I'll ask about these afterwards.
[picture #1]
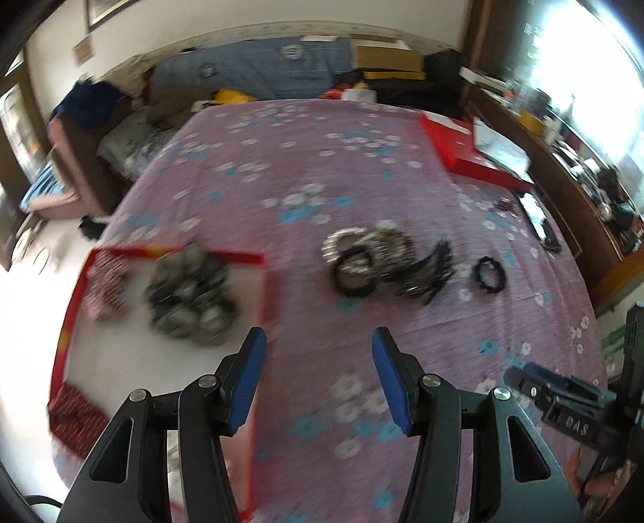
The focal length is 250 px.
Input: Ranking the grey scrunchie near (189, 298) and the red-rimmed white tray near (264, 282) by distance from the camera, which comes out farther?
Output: The red-rimmed white tray
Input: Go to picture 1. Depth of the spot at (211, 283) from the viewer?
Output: About 21.6cm
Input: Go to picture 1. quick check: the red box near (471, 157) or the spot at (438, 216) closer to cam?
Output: The spot at (438, 216)
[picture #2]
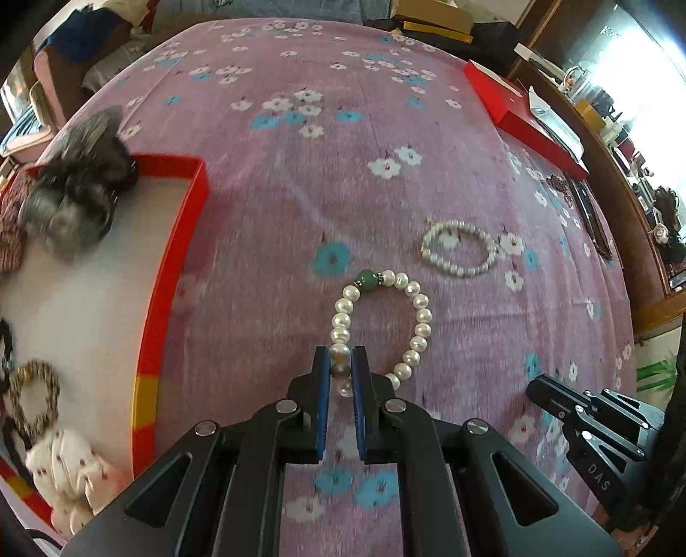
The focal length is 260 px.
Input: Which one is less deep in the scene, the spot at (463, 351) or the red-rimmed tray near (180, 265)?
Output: The red-rimmed tray near (180, 265)
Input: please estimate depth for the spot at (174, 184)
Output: About 14.2cm
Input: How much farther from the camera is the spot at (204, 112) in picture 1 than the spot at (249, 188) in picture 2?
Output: 35.3cm
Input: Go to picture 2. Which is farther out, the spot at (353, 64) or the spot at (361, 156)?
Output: The spot at (353, 64)
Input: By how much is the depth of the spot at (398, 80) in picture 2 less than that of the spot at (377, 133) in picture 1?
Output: 19.8cm
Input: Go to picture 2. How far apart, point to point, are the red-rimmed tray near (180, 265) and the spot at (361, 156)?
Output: About 15.4cm
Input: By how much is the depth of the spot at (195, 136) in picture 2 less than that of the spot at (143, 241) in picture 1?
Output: 11.7cm
